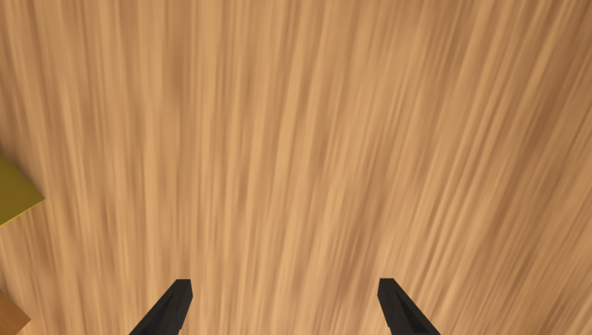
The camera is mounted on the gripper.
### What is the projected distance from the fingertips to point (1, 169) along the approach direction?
62 mm

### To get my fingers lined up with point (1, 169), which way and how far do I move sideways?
Left: 154 mm

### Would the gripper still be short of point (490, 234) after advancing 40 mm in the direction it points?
Yes

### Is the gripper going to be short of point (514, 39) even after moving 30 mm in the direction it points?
Yes

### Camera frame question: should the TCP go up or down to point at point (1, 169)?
Up

